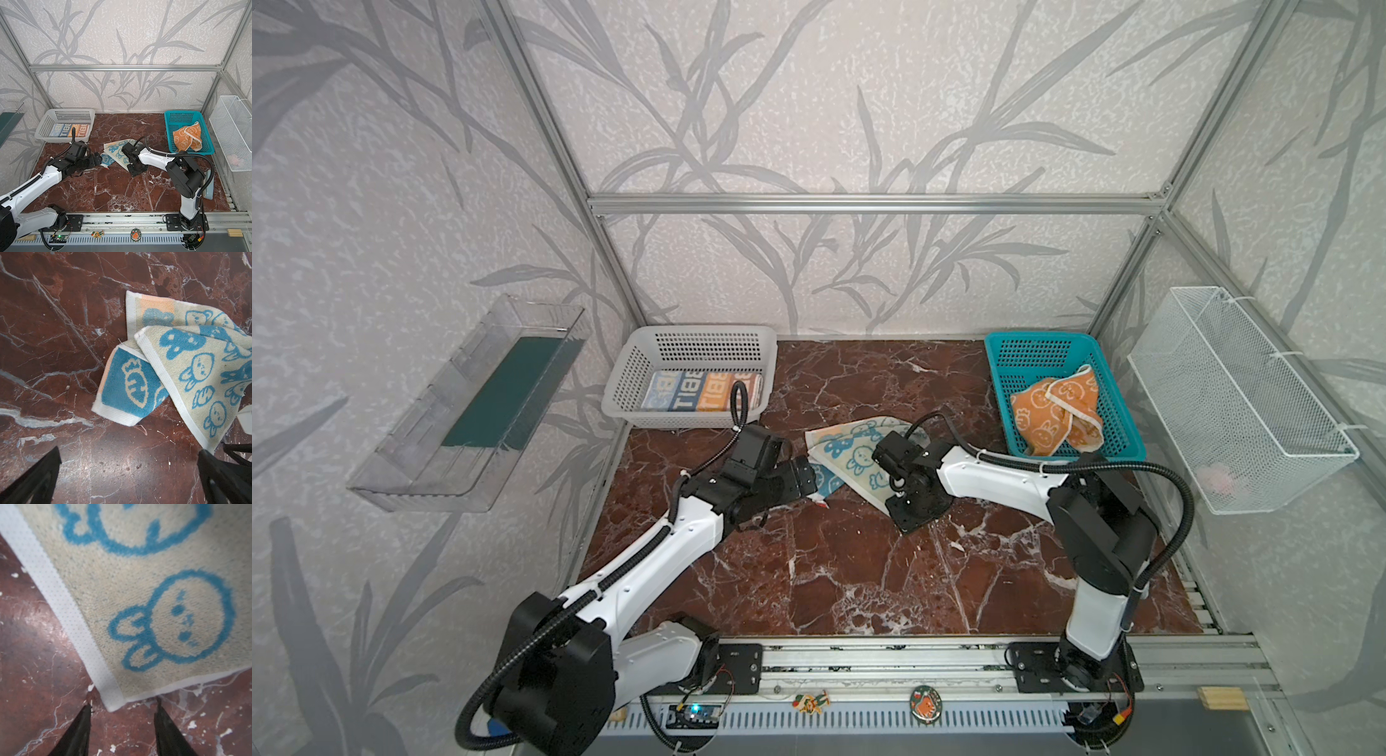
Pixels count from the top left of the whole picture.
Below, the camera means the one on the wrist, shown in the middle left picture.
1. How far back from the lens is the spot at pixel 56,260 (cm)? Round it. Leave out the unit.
17
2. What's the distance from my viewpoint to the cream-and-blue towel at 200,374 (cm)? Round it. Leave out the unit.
23
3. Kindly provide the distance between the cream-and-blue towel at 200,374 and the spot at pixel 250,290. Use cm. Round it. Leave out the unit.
28
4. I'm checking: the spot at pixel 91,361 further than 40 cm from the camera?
no
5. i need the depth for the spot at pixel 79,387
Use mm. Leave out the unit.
181
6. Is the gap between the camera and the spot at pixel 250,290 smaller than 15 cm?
no
